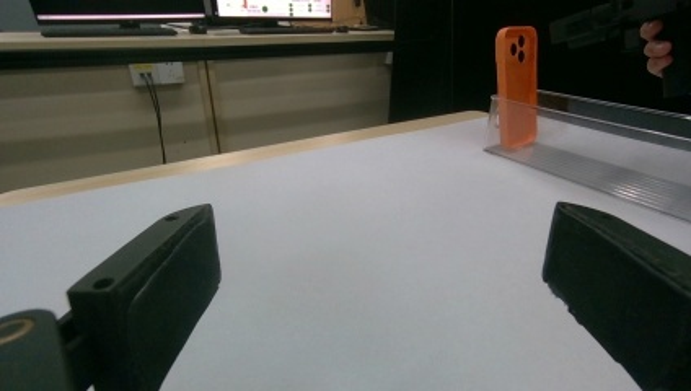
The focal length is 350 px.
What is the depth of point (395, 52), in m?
1.398
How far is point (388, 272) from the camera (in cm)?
24.7
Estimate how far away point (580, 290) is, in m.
0.084
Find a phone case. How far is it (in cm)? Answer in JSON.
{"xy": [517, 38], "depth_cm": 43.5}
